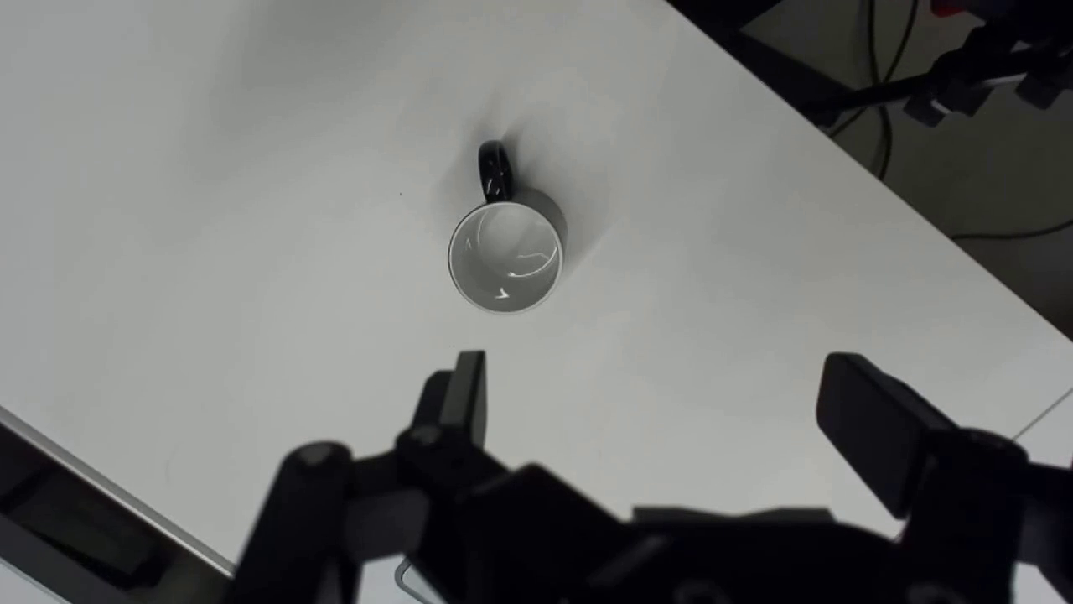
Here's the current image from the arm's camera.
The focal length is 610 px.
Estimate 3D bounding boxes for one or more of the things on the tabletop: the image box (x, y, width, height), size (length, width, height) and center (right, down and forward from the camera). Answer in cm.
black and white mug: [448, 140, 118, 174], [11.3, 8.1, 10.0], [-1.3, -5.7, 47.6] cm

